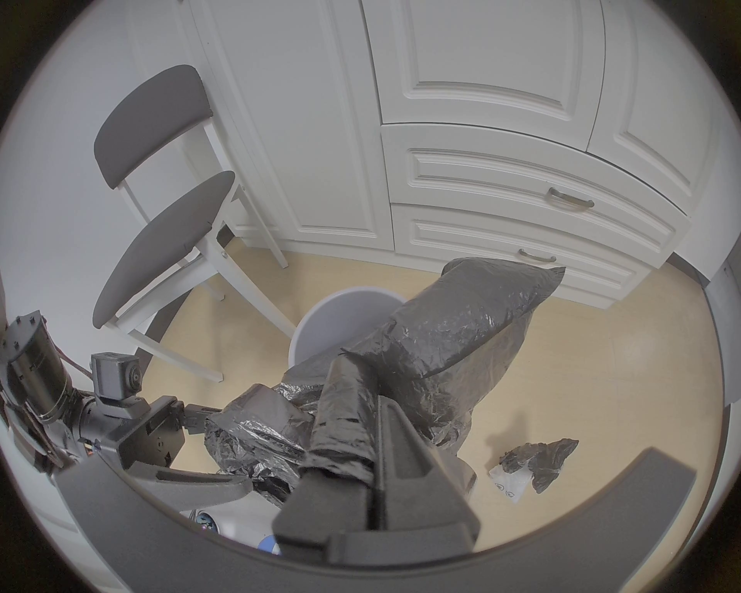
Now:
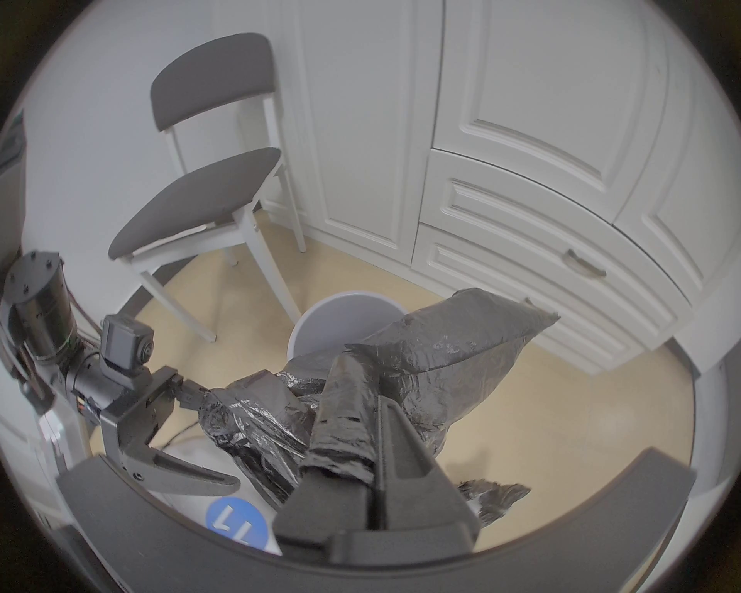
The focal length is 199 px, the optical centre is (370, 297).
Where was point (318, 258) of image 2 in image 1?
[302, 269]
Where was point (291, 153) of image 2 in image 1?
[245, 172]
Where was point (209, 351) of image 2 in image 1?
[219, 391]
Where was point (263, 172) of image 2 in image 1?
[219, 197]
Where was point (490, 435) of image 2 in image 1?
[522, 398]
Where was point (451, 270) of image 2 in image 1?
[436, 242]
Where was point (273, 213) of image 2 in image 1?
[246, 237]
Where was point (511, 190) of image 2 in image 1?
[474, 143]
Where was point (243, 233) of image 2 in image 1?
[213, 263]
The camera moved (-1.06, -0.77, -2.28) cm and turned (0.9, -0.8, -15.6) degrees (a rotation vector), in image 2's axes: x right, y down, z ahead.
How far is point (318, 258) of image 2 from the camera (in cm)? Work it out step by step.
In image 1: (302, 269)
Lens distortion: small
Corrected for the turn = (302, 269) rotated by (-0.9, 0.8, 15.6) degrees = (315, 256)
Shift in x = 315 - 318 = -3 px, too small to triangulate
Estimated depth ≈ 79.0 cm
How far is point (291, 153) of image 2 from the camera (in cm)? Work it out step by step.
In image 1: (245, 172)
Lens distortion: too large to triangulate
Estimated depth ≈ 53.9 cm
